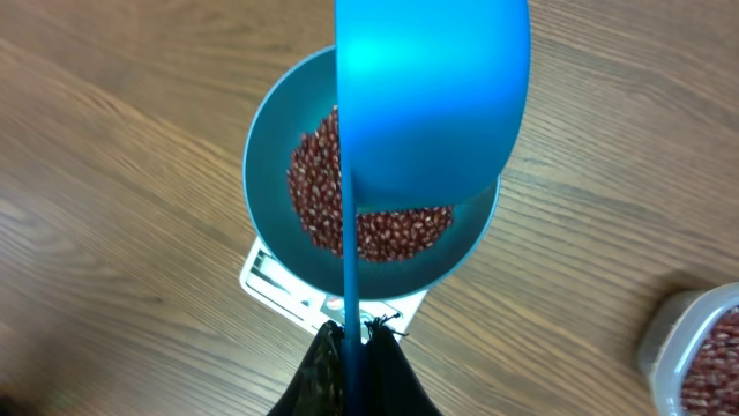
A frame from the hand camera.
depth at the spot at x=305, y=332 (centimeters) = 35.2
the spot at x=35, y=338 depth (from camera) (centimeters) = 40.7
point-to-point distance the spot at x=21, y=125–the spot at x=427, y=351 (centimeters) = 49.2
the spot at x=21, y=125 distance to camera (centimeters) = 40.9
